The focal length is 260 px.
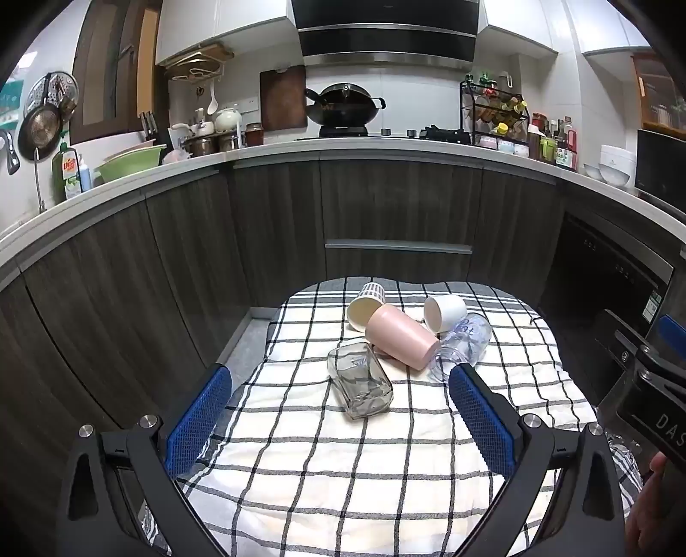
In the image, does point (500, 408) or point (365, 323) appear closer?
point (500, 408)

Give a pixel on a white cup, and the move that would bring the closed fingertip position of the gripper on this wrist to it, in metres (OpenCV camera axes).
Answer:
(443,311), offset (0.181, 0.000, 0.305)

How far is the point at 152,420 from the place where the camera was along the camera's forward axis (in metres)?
0.063

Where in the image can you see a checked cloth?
(326, 462)

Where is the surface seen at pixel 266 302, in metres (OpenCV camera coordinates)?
(-0.357, 0.051, 1.230)

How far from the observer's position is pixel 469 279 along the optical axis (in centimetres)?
102.7

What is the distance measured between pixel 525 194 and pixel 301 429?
106.8 centimetres

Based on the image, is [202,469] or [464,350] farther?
[464,350]

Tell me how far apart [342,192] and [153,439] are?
0.951 metres

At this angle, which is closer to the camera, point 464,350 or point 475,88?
point 464,350

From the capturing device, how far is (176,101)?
3.406 ft

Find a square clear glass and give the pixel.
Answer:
(359, 379)

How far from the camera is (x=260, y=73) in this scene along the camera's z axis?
106.9 cm

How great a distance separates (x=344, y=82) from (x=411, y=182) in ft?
2.714

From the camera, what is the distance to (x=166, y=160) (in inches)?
36.48

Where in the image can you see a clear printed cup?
[462, 346]

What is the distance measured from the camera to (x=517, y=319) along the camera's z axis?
0.486 meters

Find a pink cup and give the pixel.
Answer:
(401, 336)

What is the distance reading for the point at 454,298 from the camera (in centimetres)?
45.0

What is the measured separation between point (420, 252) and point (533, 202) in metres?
0.534

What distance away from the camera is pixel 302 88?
1124 millimetres

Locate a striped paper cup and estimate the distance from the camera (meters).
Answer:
(365, 304), 0.465 meters

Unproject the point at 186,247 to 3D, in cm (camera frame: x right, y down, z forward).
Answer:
(-49.4, -14.2, 73.5)
